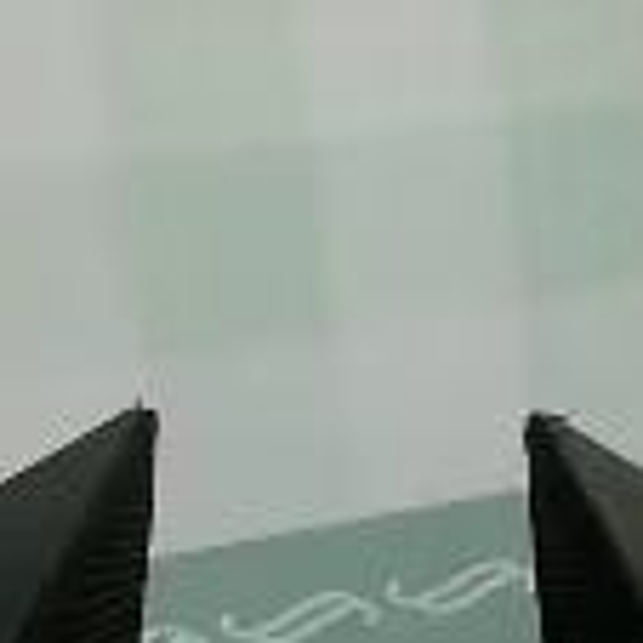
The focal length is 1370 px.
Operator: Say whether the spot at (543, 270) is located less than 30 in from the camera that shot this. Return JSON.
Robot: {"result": true}
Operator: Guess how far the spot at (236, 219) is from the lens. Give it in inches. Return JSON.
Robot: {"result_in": 10.6}
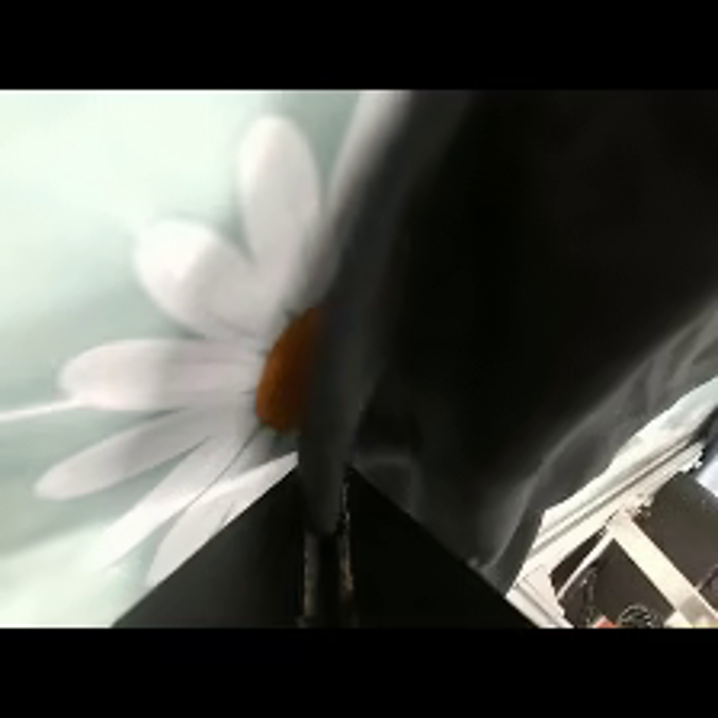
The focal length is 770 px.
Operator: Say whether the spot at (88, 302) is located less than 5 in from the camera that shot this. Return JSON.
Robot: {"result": true}
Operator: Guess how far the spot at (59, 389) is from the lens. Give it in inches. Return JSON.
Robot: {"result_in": 4.5}
